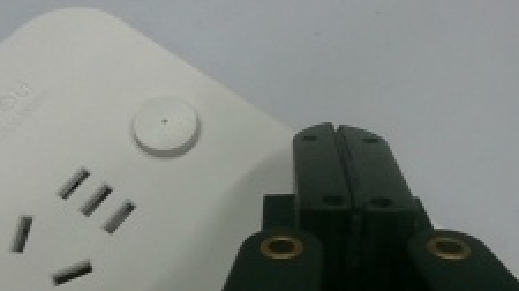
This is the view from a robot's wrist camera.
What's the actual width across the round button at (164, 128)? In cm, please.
Something like 1.4 cm.
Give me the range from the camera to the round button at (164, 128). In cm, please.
The camera is 11.2 cm from the round button at (164, 128).
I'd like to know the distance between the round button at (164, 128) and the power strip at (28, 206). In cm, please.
3.3 cm or so.
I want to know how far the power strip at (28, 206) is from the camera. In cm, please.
Somewhere near 10.4 cm.
